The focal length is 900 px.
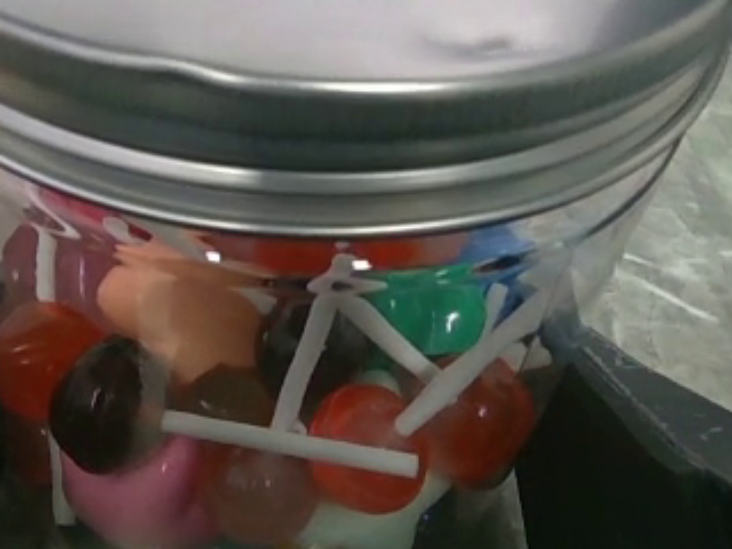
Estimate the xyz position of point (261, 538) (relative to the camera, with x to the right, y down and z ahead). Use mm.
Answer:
(-12, 30, 104)

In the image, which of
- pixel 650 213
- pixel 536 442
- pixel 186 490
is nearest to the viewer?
pixel 186 490

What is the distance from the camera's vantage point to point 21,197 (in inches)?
2.63

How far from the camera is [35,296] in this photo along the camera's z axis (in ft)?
0.272

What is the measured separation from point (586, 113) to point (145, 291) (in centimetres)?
3.8

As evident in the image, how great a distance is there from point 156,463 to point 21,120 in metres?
0.045

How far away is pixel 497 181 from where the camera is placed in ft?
0.204

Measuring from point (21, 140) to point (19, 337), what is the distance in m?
0.036

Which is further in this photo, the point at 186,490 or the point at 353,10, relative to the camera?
the point at 186,490

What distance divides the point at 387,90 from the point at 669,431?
0.172 feet

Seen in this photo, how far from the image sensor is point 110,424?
0.090m

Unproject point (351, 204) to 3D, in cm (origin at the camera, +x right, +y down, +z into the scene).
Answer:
(-0.1, -0.5, 6.0)

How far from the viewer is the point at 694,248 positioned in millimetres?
199

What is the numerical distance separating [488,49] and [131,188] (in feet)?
0.085

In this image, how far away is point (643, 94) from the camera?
0.064 meters

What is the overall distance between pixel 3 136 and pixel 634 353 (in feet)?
0.467

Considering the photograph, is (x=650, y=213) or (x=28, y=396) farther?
(x=650, y=213)

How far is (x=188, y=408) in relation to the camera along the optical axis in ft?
0.286

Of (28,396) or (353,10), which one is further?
(28,396)

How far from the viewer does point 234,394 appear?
8.5 cm

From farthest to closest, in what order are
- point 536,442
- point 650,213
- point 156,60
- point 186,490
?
point 650,213 → point 536,442 → point 186,490 → point 156,60

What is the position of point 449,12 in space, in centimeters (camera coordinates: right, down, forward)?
(0.6, -1.8, 6.0)

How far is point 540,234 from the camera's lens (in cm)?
7.1
